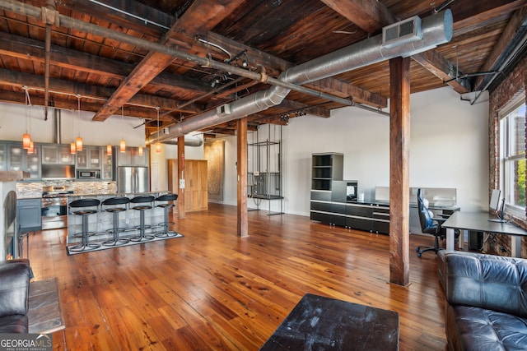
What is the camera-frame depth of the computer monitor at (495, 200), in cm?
436.7
